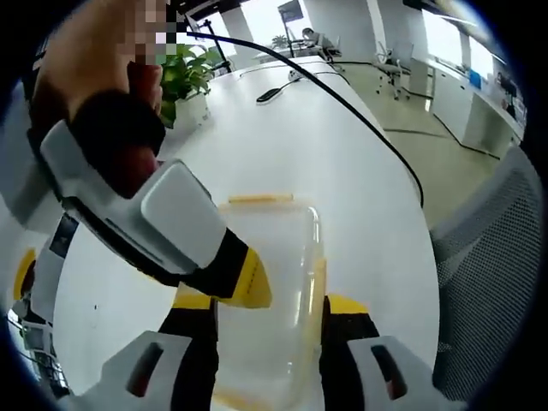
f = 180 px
Query: Compute the depth of the potted plant near <184, 74> in camera coordinates. Use a full sentence.
Result: The potted plant near <184, 74> lies at roughly 34.8cm from the camera.
Query: Compute the depth of point <383, 99> in camera coordinates. Use a full sentence.
Result: Point <383, 99> lies at roughly 206.4cm from the camera.
Query: Compute the depth of point <414, 132> in camera coordinates. Use a full sentence.
Result: Point <414, 132> lies at roughly 150.3cm from the camera.
Query: Compute the depth of the white table near <342, 163> in camera coordinates. Use a full sentence.
Result: The white table near <342, 163> lies at roughly 26.6cm from the camera.
Query: Compute the depth of point <352, 153> in camera coordinates. Use a full sentence.
Result: Point <352, 153> lies at roughly 27.4cm from the camera.
Query: Compute the depth of point <266, 173> in camera coordinates. Use a full sentence.
Result: Point <266, 173> lies at roughly 29.5cm from the camera.
Query: Is distance camera to point <264, 210> smaller than 10cm? Yes or no?
Result: No
